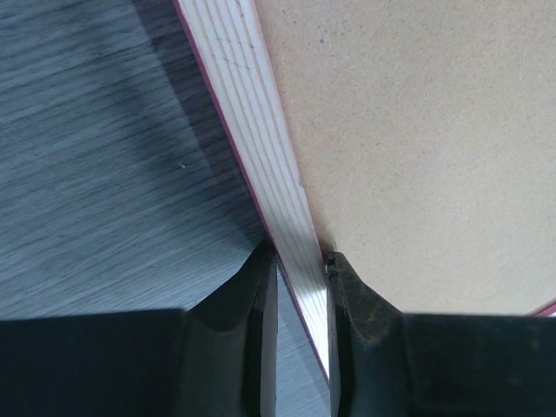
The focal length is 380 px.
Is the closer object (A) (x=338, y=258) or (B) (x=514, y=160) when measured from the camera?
(A) (x=338, y=258)

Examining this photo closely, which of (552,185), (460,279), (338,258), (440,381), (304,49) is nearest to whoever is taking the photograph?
(440,381)

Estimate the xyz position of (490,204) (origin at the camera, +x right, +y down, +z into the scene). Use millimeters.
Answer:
(104, -2, 174)

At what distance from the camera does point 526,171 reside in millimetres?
167

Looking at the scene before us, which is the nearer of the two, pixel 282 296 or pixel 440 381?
pixel 440 381

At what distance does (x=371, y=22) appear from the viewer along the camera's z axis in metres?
0.103

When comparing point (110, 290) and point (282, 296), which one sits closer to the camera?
point (110, 290)

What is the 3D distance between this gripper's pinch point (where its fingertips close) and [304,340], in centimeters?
8.4

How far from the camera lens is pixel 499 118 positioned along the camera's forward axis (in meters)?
0.139

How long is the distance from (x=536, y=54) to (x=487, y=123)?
2.8 centimetres

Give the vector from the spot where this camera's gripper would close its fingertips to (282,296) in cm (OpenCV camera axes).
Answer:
(-0.9, 2.3, 2.9)

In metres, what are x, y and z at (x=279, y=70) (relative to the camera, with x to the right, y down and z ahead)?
(0.001, -0.038, 0.104)

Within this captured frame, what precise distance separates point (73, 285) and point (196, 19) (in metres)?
0.096

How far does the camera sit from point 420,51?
0.112 meters

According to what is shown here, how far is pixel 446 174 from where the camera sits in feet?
0.491

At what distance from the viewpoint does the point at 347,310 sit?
3.29 inches

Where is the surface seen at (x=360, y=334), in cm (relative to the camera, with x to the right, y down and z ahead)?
(1.4, 2.2, 6.5)

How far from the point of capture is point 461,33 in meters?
0.112

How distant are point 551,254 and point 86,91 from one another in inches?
10.82

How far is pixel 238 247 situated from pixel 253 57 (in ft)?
0.242

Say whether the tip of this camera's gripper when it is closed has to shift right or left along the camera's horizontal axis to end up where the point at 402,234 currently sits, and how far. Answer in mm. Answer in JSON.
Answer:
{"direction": "right", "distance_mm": 45}

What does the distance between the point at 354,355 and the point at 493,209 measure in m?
0.146

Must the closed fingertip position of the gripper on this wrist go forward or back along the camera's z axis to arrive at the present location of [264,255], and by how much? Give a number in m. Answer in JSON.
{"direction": "back", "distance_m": 0.019}

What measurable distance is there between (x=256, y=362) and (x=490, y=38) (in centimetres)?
12.2

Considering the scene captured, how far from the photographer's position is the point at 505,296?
0.819ft

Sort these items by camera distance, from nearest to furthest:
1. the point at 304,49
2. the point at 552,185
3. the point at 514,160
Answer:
1. the point at 304,49
2. the point at 514,160
3. the point at 552,185

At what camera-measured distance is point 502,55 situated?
4.78 inches
